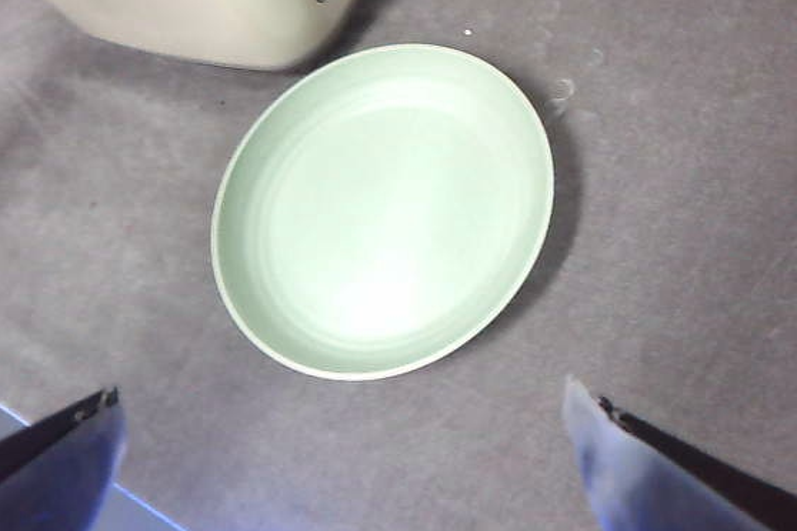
<question>Q: lateral offset of the plate located at x=383, y=213 from the end effector's fingertips.</question>
<answer>right 19 millimetres</answer>
<question>Determine if the end effector, advanced 100 millimetres along its pointing direction, would still be short of the plate located at x=383, y=213.
A) No
B) Yes</question>
<answer>B) Yes</answer>
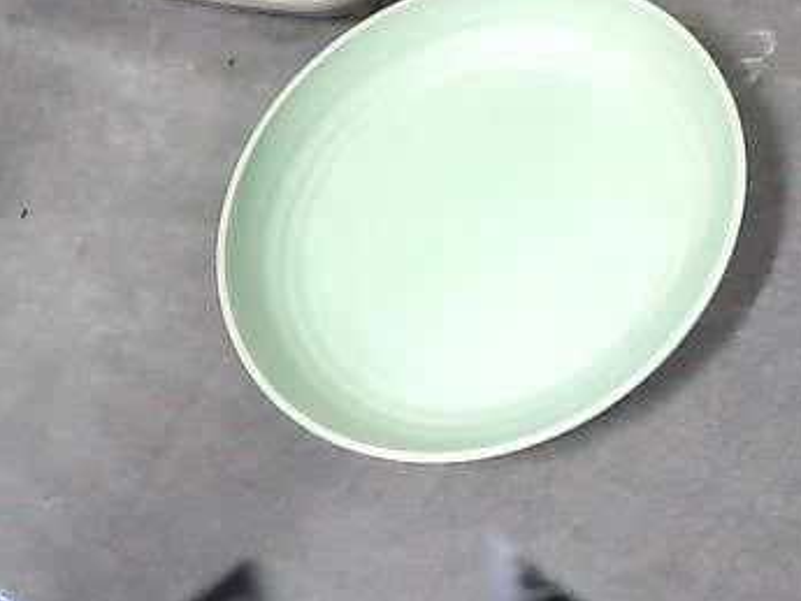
<question>Q: lateral offset of the plate located at x=486, y=212 from the end effector's fingertips.
A) right 38 millimetres
B) left 38 millimetres</question>
<answer>A) right 38 millimetres</answer>
<question>Determine if the end effector, advanced 400 millimetres along its pointing direction, would still be short of the plate located at x=486, y=212.
A) No
B) Yes</question>
<answer>A) No</answer>
